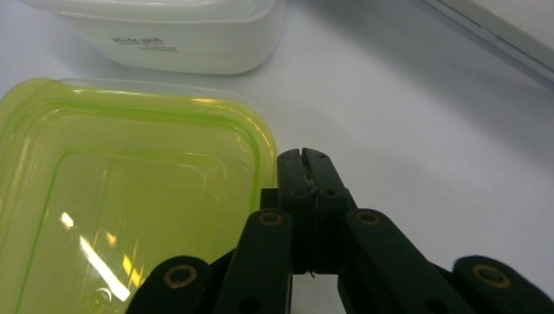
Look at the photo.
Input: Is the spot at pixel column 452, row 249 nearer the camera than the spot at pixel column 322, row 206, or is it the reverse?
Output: The spot at pixel column 322, row 206
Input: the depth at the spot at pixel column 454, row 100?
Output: 149 millimeters
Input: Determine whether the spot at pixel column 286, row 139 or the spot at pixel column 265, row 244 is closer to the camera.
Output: The spot at pixel column 265, row 244
